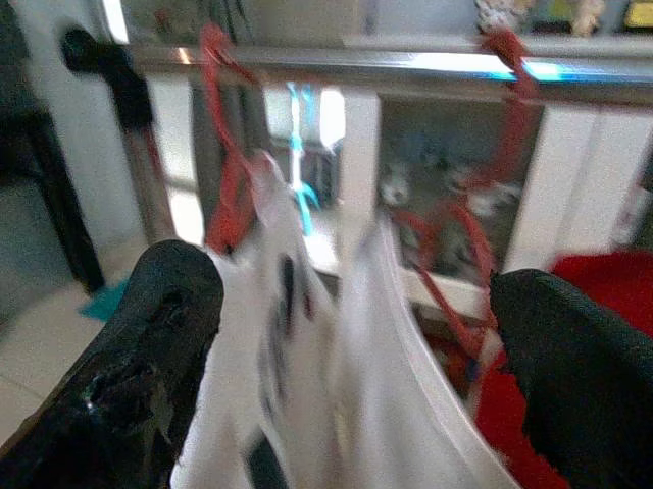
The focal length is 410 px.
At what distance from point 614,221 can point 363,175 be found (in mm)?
412

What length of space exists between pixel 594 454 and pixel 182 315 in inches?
2.99

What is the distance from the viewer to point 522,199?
0.711 metres

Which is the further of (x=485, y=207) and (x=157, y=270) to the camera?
(x=485, y=207)

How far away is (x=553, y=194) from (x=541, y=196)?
0.018 meters

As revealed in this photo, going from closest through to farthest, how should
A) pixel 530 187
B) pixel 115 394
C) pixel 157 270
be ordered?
pixel 115 394 < pixel 157 270 < pixel 530 187

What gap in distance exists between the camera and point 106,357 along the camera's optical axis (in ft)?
0.202

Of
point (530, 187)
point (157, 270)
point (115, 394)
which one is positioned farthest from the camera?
point (530, 187)

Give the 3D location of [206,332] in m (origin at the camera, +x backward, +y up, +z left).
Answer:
(-0.085, -0.019, 0.025)

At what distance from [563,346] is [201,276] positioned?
0.240 ft

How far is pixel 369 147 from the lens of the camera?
75.0 centimetres

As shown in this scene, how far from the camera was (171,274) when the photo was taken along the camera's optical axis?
0.081 meters

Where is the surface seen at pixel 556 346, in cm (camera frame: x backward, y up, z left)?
(-7.9, -2.1, -4.4)

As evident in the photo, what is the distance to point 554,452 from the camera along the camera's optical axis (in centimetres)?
7.9

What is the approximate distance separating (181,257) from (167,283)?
0.011 metres

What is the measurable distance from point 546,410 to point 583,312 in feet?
0.073

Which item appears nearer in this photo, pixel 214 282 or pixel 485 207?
pixel 214 282

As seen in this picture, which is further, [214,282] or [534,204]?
[534,204]

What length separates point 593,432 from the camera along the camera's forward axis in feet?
0.228

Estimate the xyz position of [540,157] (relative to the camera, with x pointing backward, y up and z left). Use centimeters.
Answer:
(-61.5, 12.6, -31.9)

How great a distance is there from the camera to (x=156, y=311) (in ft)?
0.233

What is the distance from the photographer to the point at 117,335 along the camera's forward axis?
0.214ft

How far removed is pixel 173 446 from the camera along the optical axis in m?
0.066
